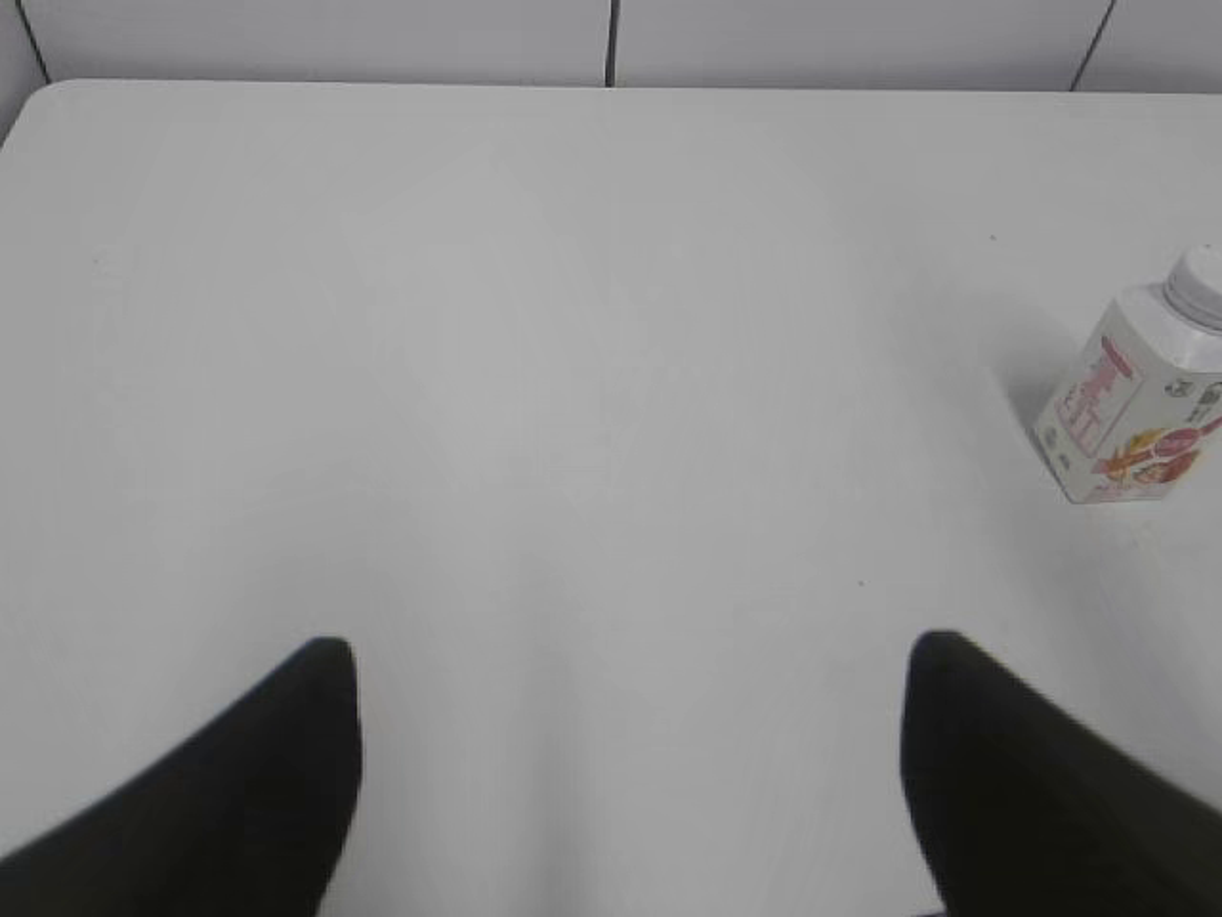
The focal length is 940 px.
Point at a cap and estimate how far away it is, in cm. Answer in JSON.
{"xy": [1194, 285], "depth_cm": 39.5}
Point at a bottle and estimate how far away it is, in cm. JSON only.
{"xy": [1131, 419], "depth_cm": 42.4}
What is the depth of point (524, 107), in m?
0.67
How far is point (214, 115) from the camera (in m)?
0.63
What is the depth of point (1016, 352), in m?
0.53
